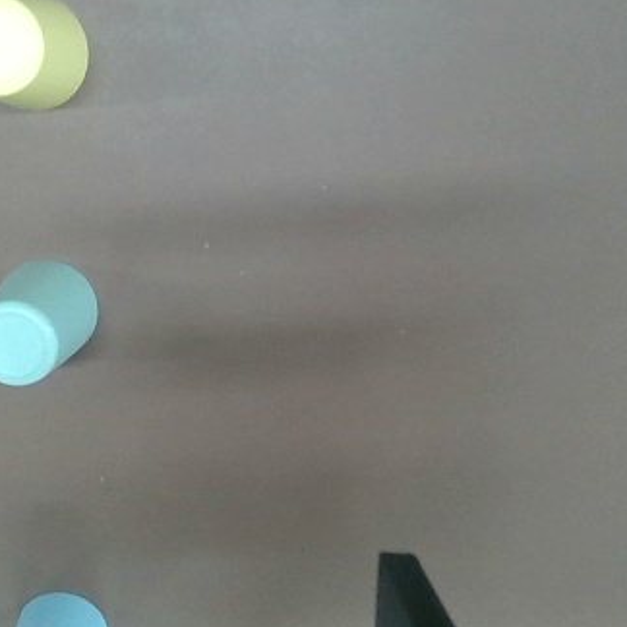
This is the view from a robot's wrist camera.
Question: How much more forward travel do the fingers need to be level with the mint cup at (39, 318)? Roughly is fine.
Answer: 0.31 metres in the pointing direction.

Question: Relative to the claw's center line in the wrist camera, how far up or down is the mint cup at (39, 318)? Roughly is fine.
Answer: Move 0.01 metres up.

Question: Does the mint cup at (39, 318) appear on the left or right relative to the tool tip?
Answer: Left!

